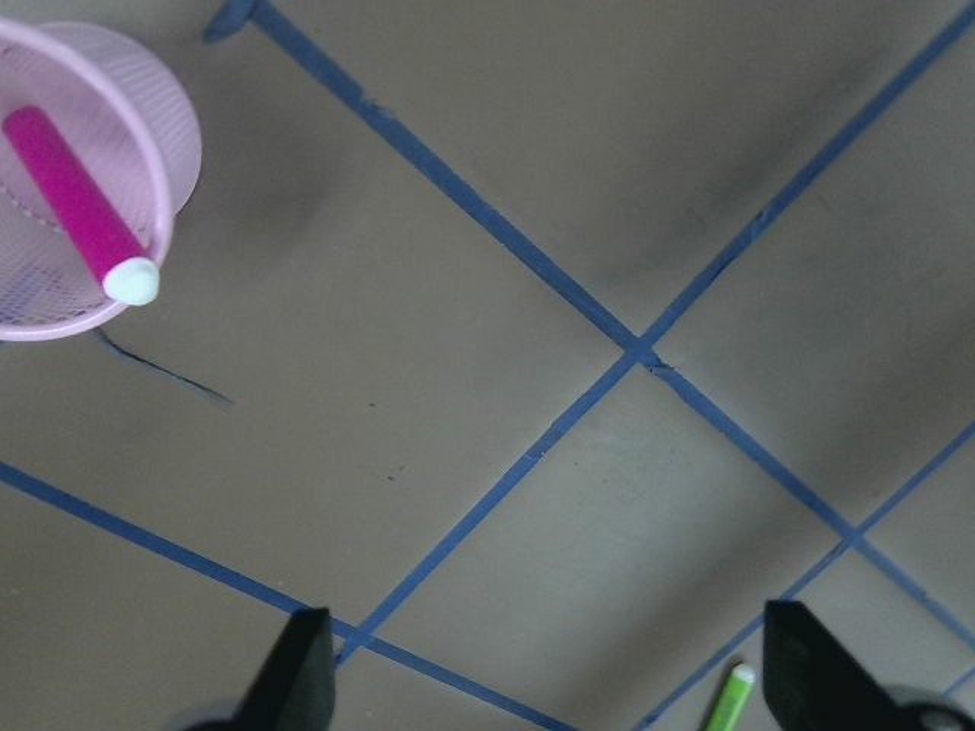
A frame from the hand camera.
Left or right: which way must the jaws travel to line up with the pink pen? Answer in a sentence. Relative to my fingers, the pink pen is on my left.
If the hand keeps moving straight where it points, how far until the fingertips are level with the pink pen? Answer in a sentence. Moving straight along its axis, the tool tip reaches the level of the pink pen after 5.3 centimetres.
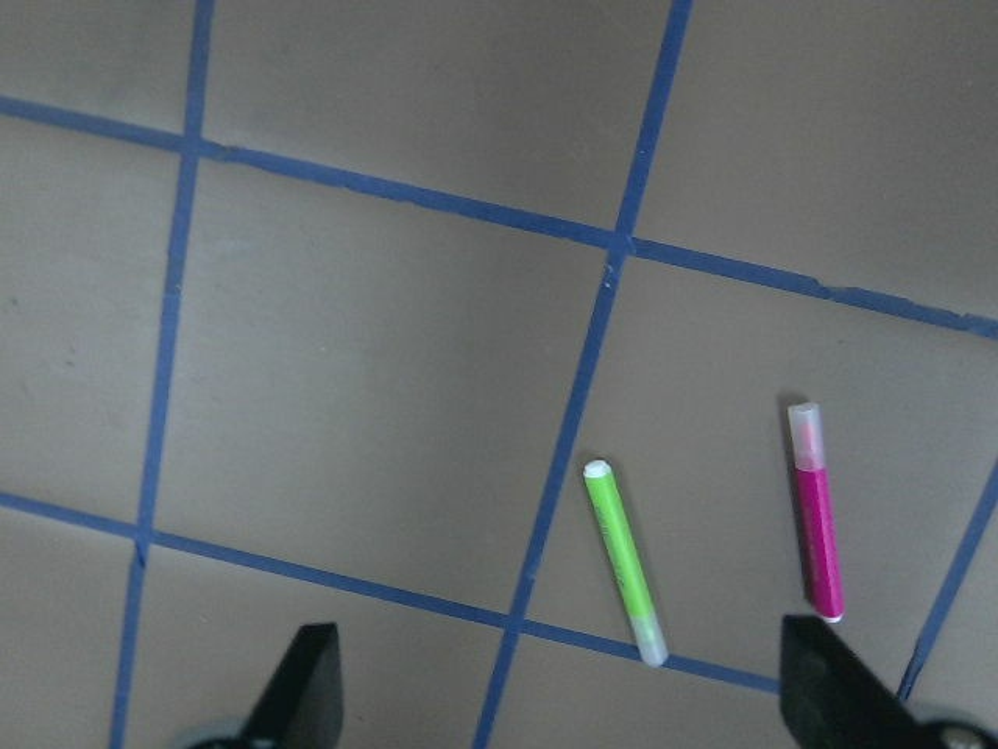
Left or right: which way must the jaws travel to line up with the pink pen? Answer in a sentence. Relative to my fingers, the pink pen is on my right.
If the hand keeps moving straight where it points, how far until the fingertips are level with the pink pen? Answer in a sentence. Moving straight along its axis, the tool tip reaches the level of the pink pen after 23.8 centimetres.
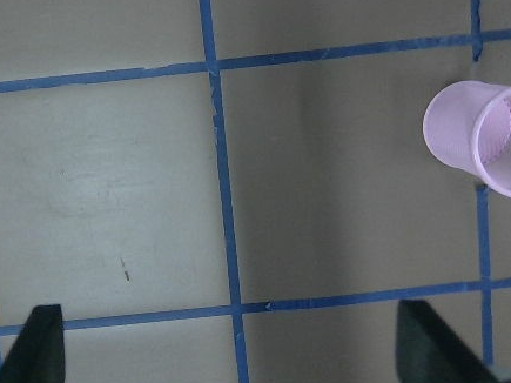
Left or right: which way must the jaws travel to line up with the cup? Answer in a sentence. Relative to my fingers, the cup is on my right.
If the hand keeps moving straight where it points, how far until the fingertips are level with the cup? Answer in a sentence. Moving straight along its axis, the tool tip reaches the level of the cup after 34.9 centimetres.
